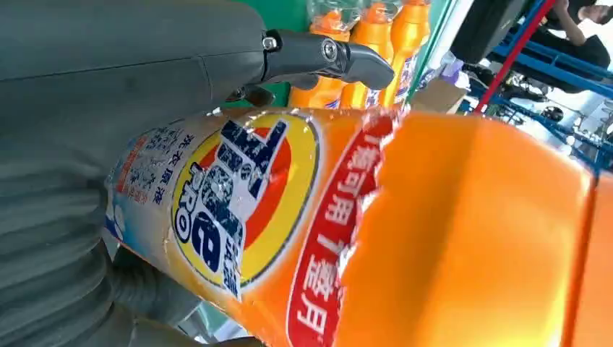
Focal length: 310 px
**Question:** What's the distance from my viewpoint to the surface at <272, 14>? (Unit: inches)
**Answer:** about 13.0 in

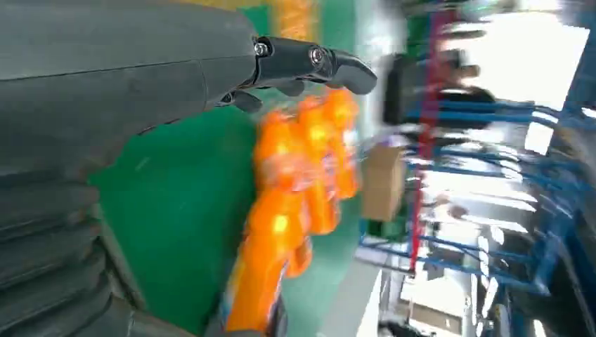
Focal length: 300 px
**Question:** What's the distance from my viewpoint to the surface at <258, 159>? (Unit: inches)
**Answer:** about 17.2 in

